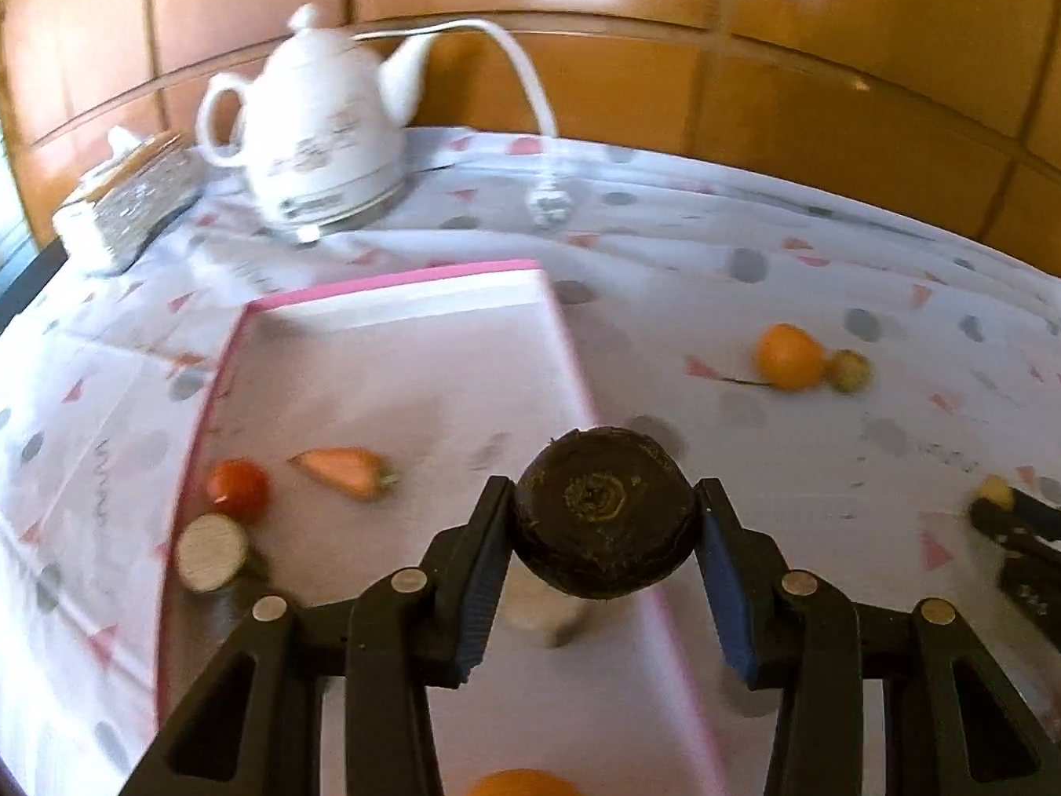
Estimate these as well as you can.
### In this picture, how far from the camera is the white kettle?
Relative to the camera, the white kettle sits at a depth of 28.9 cm.

### Give a pixel on the tomato, and its distance along the optical axis in cm.
(x=238, y=487), 15.6 cm

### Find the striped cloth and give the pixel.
I can't tell, because I don't see any striped cloth.

